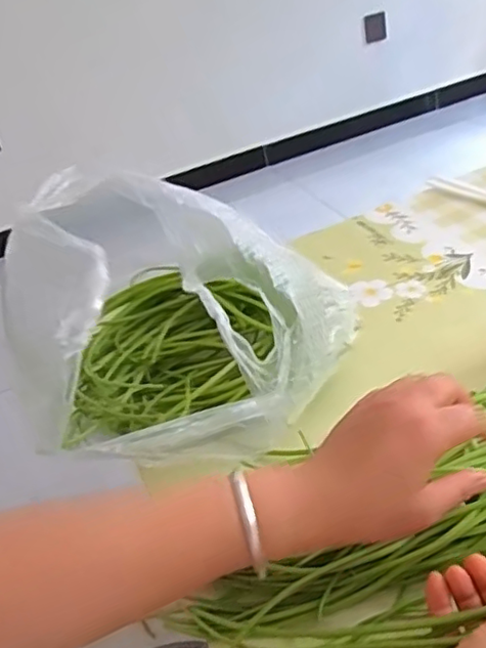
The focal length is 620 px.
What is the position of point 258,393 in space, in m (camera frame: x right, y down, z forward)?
(0.016, 0.061, 0.529)

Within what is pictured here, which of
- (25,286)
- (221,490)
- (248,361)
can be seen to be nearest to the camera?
(221,490)

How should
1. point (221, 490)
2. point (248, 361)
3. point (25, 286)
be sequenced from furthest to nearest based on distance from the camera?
point (25, 286), point (248, 361), point (221, 490)

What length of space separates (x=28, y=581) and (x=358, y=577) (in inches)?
8.46

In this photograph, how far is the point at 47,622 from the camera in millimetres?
312

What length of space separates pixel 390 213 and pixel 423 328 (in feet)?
0.90

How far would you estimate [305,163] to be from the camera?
8.550 feet

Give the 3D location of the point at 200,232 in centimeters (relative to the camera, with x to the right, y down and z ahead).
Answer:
(-3.2, -7.7, 58.7)

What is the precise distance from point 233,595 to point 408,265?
0.48 m

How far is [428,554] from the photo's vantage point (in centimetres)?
40.5

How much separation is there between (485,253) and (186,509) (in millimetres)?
577

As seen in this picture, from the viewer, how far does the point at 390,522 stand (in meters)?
0.34

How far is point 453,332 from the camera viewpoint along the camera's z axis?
0.64 m

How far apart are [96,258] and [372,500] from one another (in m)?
0.28

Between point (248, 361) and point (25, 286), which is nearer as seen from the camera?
point (248, 361)

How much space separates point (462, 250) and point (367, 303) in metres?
0.16

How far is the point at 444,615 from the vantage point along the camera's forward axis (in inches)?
13.80

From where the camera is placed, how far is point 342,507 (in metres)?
0.34

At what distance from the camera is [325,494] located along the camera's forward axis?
0.34m

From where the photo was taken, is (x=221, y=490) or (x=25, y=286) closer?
(x=221, y=490)

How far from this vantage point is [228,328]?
0.55m

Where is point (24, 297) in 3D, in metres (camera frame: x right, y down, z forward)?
(-0.189, -0.018, 0.605)
